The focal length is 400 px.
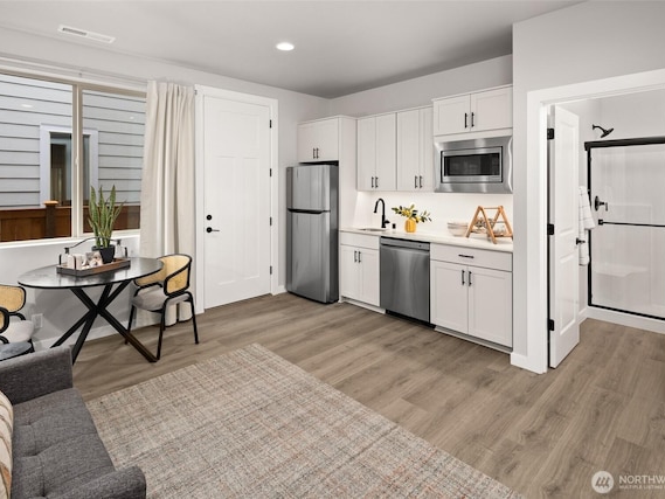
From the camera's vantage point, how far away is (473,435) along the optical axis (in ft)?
7.83

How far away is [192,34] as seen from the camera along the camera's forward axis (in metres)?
3.43

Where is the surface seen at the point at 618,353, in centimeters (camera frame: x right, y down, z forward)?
(249, 90, 355)

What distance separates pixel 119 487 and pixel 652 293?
4.94 m

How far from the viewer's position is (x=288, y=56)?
400cm

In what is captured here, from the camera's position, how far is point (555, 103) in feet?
9.89

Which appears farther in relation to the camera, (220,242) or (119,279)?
(220,242)

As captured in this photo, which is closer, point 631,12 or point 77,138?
point 631,12

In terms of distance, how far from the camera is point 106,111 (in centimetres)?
396

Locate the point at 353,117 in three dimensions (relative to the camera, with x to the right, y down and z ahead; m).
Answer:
(0.26, -1.67, 5.09)

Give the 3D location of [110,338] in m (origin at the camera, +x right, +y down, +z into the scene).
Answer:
(-2.18, 0.87, 3.91)

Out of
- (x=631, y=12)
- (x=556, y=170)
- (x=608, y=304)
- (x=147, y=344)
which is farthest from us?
(x=608, y=304)

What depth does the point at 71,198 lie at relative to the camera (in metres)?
3.81

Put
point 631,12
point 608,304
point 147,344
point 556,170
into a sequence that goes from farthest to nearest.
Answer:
point 608,304, point 147,344, point 556,170, point 631,12

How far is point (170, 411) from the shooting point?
2601mm

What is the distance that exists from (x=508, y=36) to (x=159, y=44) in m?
3.11

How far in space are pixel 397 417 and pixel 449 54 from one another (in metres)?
3.35

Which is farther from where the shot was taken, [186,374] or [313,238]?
[313,238]

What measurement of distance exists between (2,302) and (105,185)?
4.88 ft

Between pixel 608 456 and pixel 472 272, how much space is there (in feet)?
5.80

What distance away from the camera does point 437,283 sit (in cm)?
403

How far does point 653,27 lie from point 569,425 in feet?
8.20

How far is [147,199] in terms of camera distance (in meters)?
4.07
